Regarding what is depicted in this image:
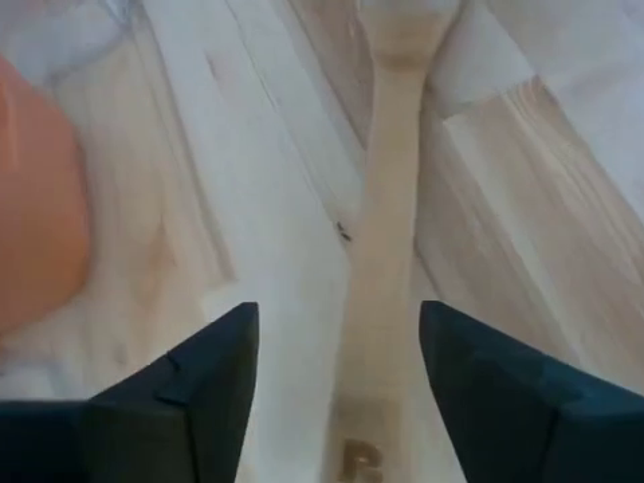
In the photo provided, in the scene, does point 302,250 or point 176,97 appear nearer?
point 302,250

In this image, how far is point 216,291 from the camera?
7.68 inches

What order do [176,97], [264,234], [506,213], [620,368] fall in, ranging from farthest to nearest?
[176,97] → [264,234] → [506,213] → [620,368]

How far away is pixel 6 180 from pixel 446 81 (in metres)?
0.186

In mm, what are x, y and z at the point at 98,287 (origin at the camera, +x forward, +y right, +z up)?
(209, -111, -23)

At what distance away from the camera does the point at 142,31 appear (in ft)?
0.812

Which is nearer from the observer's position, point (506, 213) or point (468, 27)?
point (506, 213)

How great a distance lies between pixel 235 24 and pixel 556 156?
0.565ft

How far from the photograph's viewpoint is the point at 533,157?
17.9 cm

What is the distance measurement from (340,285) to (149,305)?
9.1cm

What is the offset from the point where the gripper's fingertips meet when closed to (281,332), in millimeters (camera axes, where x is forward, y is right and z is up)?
(74, -23, -18)

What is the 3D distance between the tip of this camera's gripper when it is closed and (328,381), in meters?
0.074

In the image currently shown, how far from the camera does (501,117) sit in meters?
0.187

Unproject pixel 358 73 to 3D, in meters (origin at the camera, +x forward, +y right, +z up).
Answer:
(0.208, 0.017, 0.080)

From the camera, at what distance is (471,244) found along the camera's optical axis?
176mm

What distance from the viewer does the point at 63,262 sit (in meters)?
0.191

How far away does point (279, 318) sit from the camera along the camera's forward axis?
0.608 ft

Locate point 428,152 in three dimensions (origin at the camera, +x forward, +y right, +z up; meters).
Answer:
(0.190, 0.046, 0.038)

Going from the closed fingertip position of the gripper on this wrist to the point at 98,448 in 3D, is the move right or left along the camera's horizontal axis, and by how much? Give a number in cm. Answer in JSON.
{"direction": "left", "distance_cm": 2.4}

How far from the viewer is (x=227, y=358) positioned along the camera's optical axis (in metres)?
0.074

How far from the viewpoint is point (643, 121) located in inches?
6.84

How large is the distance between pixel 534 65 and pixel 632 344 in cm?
11.8

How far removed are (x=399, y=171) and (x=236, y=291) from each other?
8.8 centimetres

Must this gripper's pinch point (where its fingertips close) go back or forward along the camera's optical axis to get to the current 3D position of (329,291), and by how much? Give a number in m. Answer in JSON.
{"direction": "forward", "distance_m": 0.074}

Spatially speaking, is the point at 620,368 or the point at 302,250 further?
the point at 302,250

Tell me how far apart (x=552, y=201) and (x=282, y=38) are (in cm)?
15.1

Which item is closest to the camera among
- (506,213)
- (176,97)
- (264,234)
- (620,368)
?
(620,368)
